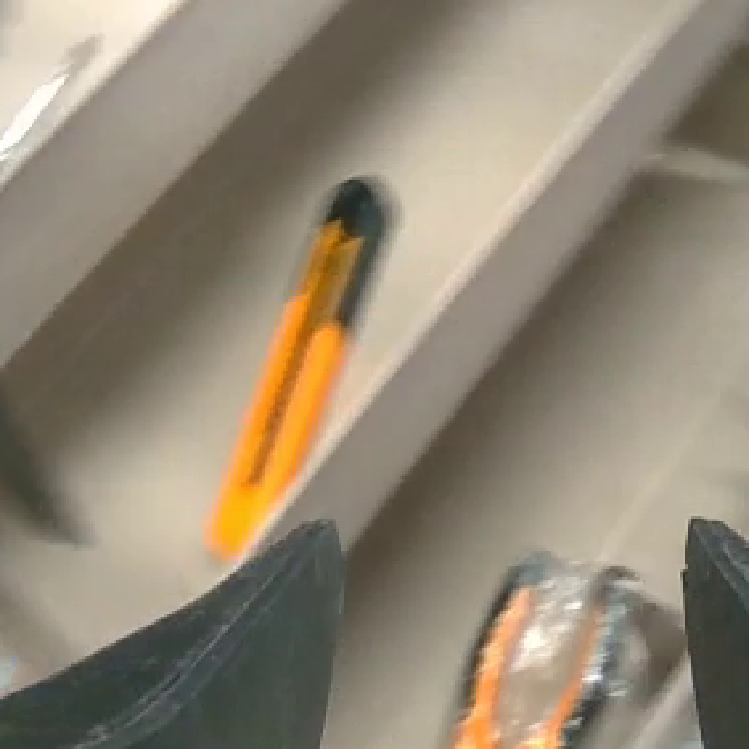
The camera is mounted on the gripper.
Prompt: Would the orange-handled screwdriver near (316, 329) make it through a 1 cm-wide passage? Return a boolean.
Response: false

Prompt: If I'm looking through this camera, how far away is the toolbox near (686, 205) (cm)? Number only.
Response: 55.5

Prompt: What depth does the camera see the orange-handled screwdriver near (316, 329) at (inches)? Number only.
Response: 15.0

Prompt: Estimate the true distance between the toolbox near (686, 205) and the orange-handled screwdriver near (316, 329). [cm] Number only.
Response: 25.2

